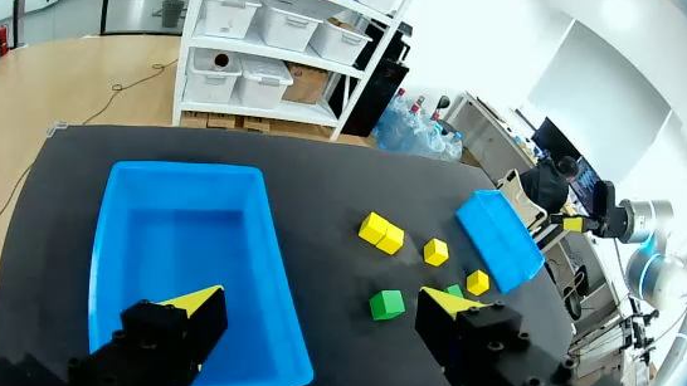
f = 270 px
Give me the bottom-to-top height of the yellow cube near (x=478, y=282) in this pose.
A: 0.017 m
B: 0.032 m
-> B
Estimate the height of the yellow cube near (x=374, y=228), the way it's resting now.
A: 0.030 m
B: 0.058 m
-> A
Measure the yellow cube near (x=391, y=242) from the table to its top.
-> 0.030 m
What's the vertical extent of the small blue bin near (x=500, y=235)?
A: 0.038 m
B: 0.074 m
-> B
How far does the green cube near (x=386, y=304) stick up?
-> 0.029 m
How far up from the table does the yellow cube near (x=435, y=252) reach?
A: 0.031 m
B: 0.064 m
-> A
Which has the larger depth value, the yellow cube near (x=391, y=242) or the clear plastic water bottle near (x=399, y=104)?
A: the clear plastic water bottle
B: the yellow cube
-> A
